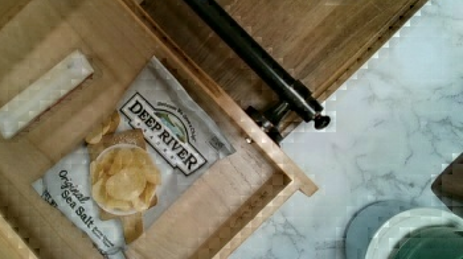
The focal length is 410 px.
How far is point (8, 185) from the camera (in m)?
0.460
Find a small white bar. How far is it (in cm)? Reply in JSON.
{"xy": [41, 94], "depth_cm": 43.1}
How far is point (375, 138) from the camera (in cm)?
44.6
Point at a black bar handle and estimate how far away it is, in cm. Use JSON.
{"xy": [245, 52], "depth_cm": 39.2}
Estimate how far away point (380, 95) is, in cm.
44.9
